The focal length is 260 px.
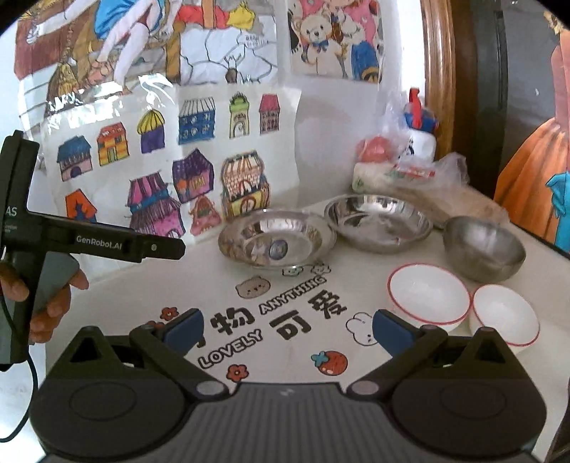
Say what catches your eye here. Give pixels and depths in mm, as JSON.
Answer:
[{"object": "steel plates", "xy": [276, 238], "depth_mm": 392}, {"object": "table", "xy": [356, 271], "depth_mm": 323}]

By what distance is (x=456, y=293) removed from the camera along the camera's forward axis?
0.230 m

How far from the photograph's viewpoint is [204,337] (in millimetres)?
242

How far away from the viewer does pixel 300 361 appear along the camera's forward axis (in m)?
0.218

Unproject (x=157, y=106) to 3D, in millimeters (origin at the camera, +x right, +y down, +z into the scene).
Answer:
(-165, -178, 269)

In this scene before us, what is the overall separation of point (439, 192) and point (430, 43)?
0.379m

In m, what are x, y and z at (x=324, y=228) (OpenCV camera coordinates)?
(0.052, -0.027, 0.382)

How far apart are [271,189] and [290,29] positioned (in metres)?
0.280

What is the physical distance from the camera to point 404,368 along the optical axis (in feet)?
0.199

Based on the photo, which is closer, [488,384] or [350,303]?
[488,384]

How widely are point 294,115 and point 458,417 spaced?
440 mm

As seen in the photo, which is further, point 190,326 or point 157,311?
point 157,311

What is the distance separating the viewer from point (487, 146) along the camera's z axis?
574 millimetres

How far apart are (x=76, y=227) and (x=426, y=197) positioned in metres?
0.476

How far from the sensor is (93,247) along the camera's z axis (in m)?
0.157

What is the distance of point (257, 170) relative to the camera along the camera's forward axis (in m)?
0.405

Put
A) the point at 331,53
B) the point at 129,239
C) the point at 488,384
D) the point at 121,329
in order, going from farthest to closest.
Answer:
the point at 331,53 → the point at 121,329 → the point at 129,239 → the point at 488,384

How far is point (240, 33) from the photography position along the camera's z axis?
0.925 ft
